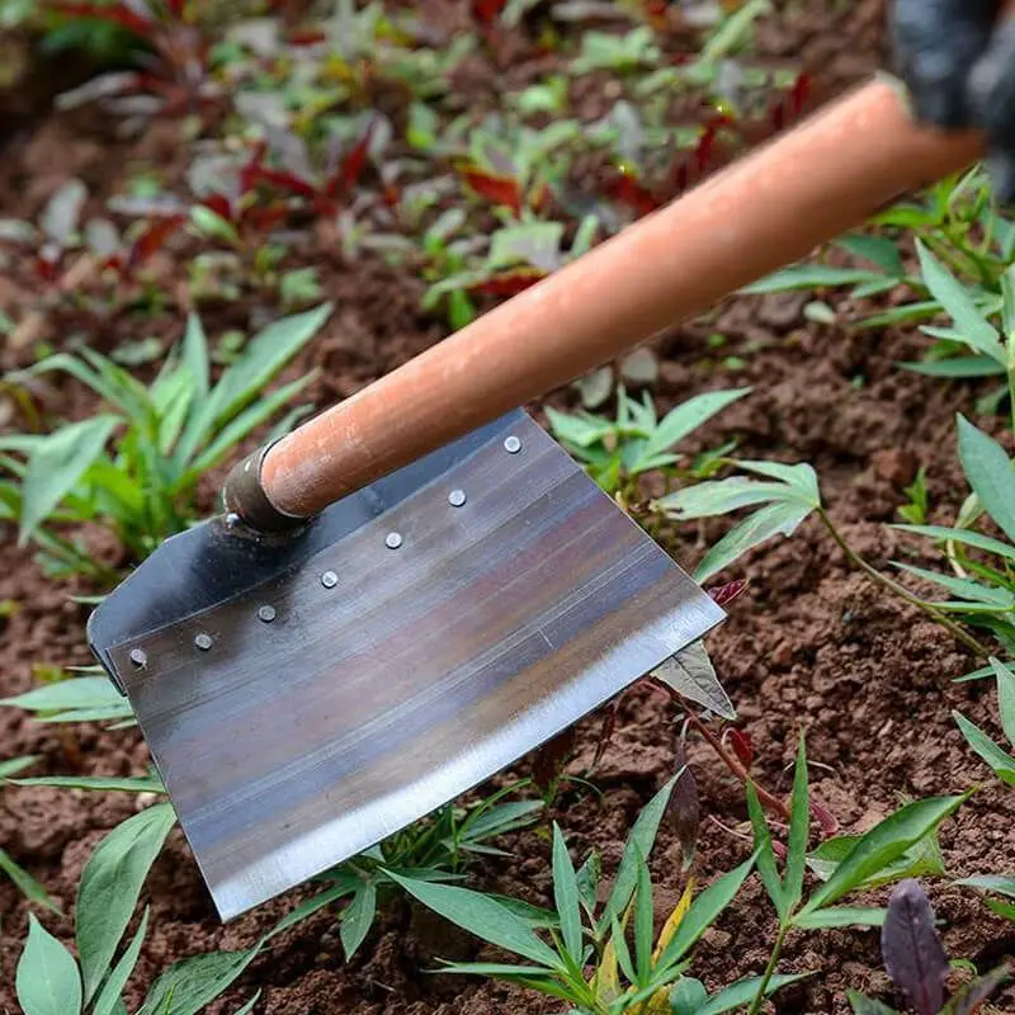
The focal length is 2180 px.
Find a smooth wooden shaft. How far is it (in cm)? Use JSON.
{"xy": [622, 293], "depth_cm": 68.4}
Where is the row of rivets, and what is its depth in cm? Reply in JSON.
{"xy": [327, 575], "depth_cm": 85.6}
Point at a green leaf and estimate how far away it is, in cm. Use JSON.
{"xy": [117, 887], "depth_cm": 80.0}
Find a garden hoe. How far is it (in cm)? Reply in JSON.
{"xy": [457, 543], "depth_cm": 85.9}
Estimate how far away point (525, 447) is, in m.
0.871
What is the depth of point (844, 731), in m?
0.861
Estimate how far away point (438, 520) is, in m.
0.867
